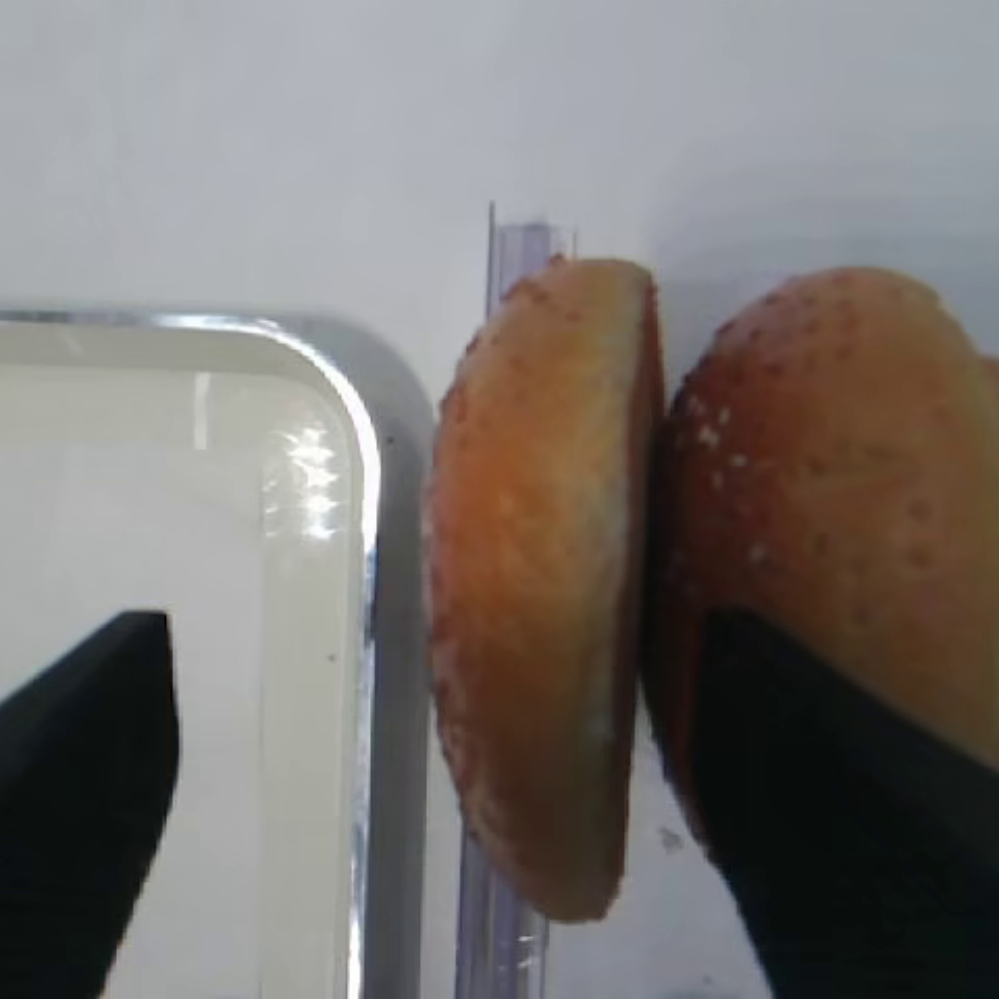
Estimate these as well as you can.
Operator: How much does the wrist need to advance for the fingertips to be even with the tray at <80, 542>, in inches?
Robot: 4.0 in
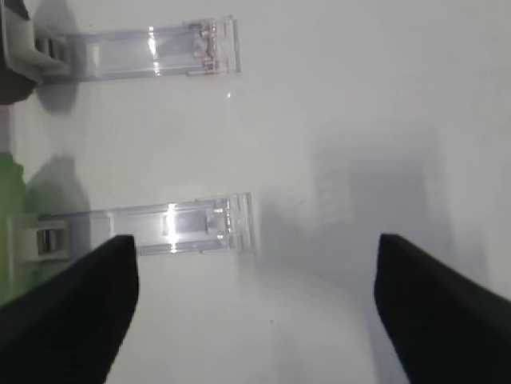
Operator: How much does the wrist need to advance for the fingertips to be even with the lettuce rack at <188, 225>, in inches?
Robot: 5.5 in
